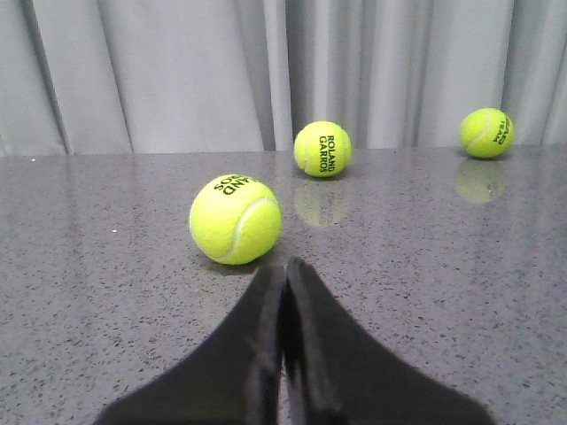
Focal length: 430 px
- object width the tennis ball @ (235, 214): 6.8 cm
